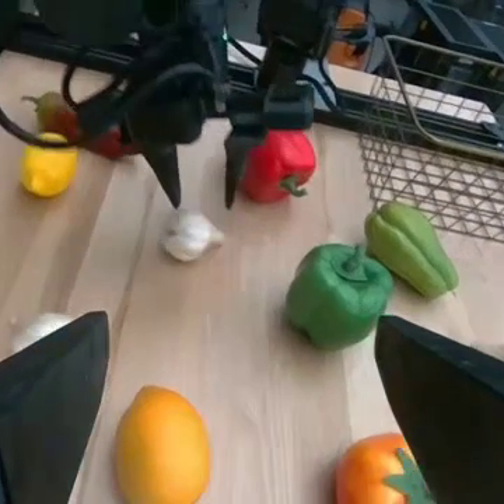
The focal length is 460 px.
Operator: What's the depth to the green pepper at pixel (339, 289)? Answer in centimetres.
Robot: 33.8 centimetres.
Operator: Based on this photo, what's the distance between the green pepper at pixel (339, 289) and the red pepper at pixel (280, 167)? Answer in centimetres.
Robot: 16.1 centimetres.
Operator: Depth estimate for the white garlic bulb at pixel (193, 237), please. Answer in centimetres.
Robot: 40.9 centimetres.
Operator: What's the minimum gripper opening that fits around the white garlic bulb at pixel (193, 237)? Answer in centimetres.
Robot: 4.3 centimetres.
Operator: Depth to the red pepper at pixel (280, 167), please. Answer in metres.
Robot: 0.451 metres.
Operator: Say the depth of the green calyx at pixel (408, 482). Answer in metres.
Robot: 0.268 metres.
